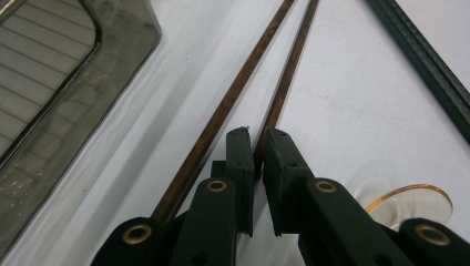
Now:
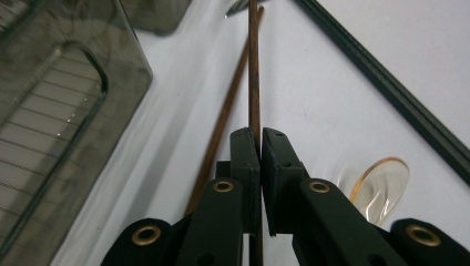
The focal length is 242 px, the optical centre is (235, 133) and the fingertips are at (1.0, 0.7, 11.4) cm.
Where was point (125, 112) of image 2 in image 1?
[126, 71]
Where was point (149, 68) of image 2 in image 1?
[157, 24]
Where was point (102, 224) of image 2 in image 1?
[89, 187]
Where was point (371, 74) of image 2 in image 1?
[415, 57]
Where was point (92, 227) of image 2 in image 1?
[78, 189]
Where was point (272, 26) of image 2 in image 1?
out of view
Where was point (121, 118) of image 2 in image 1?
[121, 76]
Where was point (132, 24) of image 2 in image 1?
out of view
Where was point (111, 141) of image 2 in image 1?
[108, 100]
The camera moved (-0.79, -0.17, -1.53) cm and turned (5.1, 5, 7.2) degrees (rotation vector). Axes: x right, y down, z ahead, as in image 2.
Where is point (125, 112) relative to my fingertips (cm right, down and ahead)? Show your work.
In image 1: (126, 71)
Lens distortion: small
Corrected for the turn = (126, 71) rotated by (-5.1, -5, -7.2) degrees = (96, 107)
Parallax in x = 96 - 125 = -29 px
Pixels from centre = 96 - 235 = -139 px
Depth = (focal length · move right - pixels from centre · move ahead) / parallax = (242 · (-0.79) - (-139) · (-1.53)) / (-29) = (-191.18 - 212.67) / (-29) = -403.85 / (-29) = 13.9 cm
Right of the camera = (x - centre x) · depth / focal length = (125 - 235) · 13.9 / 242 = -6.3 cm
Down from the camera = (y - centre y) · depth / focal length = (112 - 133) · 13.9 / 242 = -1.2 cm
Offset = (right, down, depth) - fingertips = (-6.3, -1.2, 13.9) - (1.0, 0.7, 11.4) = (-7.3, -1.9, 2.5) cm
Would the fingertips close on that exact spot? no
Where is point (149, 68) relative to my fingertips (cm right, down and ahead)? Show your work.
In image 1: (157, 24)
Lens distortion: small
Corrected for the turn = (157, 24) rotated by (-5.1, -5, -7.2) degrees = (124, 57)
Parallax in x = 124 - 149 = -25 px
Pixels from centre = 124 - 235 = -111 px
Depth = (focal length · move right - pixels from centre · move ahead) / parallax = (242 · (-0.79) - (-111) · (-1.53)) / (-25) = (-191.18 - 169.83) / (-25) = -361.01 / (-25) = 14.4 cm
Right of the camera = (x - centre x) · depth / focal length = (149 - 235) · 14.4 / 242 = -5.1 cm
Down from the camera = (y - centre y) · depth / focal length = (68 - 133) · 14.4 / 242 = -3.9 cm
Offset = (right, down, depth) - fingertips = (-5.1, -3.9, 14.4) - (1.0, 0.7, 11.4) = (-6.1, -4.6, 3.0) cm
Would the fingertips close on that exact spot? no
